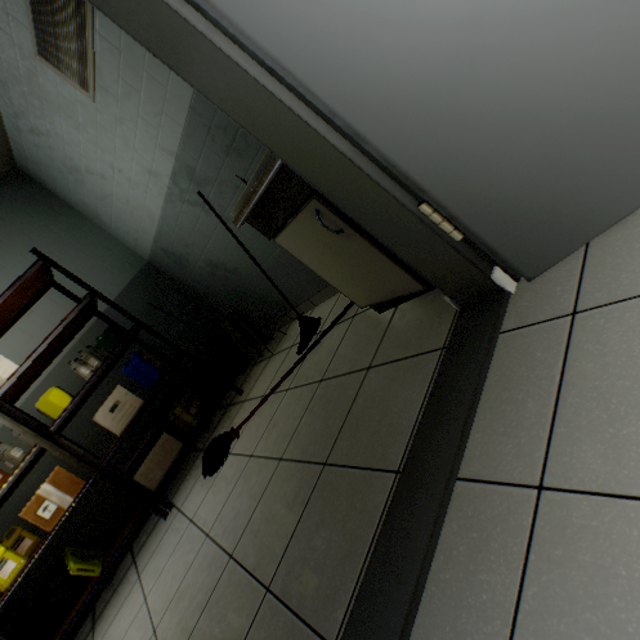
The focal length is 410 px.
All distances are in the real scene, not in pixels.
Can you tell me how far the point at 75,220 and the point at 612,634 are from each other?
16.7ft

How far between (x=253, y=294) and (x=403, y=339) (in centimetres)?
246

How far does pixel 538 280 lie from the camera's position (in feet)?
4.60

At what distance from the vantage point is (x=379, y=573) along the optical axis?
44.9 inches

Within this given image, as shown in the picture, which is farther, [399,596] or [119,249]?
[119,249]

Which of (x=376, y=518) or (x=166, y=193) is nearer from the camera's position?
(x=376, y=518)

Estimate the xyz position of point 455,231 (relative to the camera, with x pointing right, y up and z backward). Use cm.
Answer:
(44, 30, -138)

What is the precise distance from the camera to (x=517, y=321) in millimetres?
1364

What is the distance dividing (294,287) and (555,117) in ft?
8.89

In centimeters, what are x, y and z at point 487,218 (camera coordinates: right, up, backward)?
(50, 31, -128)

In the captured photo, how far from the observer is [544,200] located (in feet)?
4.00

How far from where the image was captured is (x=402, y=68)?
108 cm

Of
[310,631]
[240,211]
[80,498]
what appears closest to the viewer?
[310,631]

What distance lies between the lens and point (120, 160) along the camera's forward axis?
3.25 metres

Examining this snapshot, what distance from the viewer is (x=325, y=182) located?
1.41 meters

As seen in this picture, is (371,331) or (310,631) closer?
(310,631)

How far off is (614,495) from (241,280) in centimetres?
350

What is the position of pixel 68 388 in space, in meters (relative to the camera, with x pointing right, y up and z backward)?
(-2.50, -0.67, -3.95)

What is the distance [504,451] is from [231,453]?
7.72ft

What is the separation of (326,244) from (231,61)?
0.88 m

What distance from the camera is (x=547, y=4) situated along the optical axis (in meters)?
0.96

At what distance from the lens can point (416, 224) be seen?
1394mm

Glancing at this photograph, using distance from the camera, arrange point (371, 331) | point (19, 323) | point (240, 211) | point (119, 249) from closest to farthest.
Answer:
point (240, 211), point (371, 331), point (19, 323), point (119, 249)
